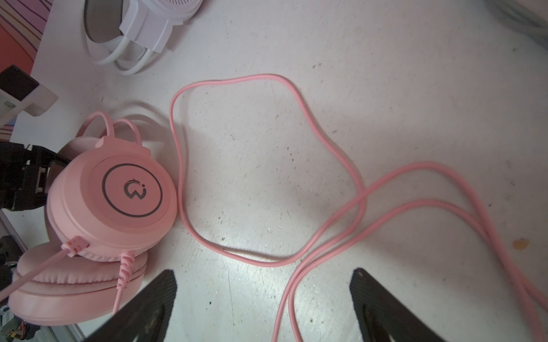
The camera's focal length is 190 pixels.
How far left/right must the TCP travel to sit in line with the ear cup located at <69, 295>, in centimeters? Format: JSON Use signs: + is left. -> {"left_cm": 15.7}
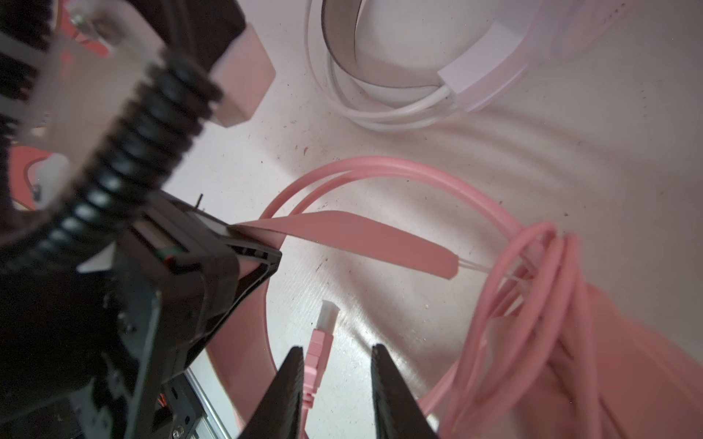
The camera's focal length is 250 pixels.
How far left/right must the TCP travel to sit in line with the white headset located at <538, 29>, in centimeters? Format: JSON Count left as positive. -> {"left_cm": -9.9}
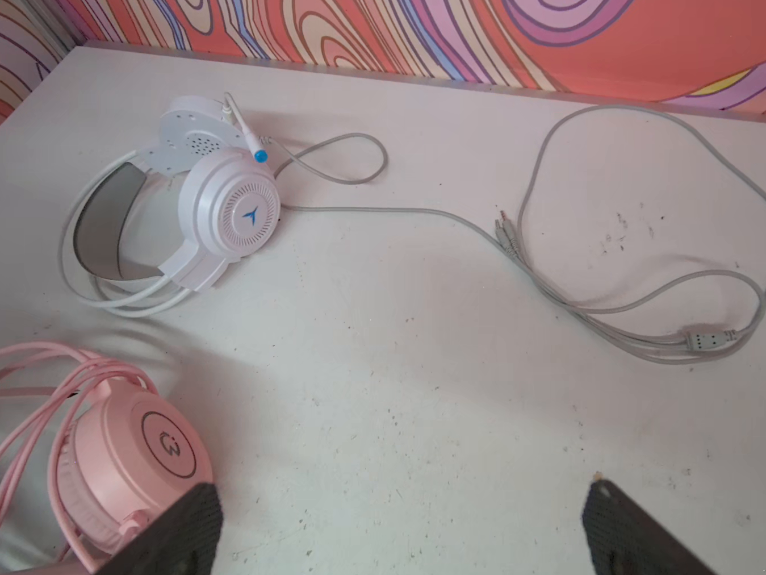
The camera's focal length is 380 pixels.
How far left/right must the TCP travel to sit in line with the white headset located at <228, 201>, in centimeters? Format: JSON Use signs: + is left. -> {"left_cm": 14.5}
